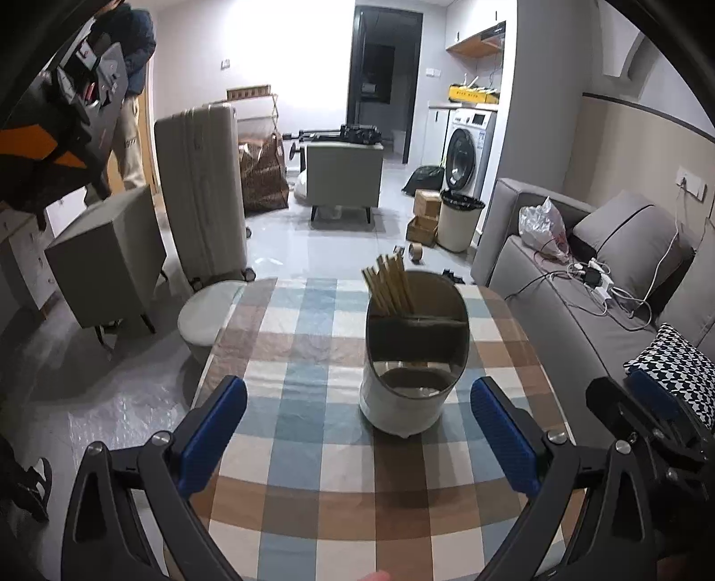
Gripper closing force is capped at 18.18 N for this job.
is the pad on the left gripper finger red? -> No, it's blue.
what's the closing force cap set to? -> 18.18 N
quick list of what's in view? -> A table with a cloth, a holder with wooden sticks, a sofa with cushions, a suitcase, a stool, a washing machine, a bin and gripper fingers.
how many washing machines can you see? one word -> One
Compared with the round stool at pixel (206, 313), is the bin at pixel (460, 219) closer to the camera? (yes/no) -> No.
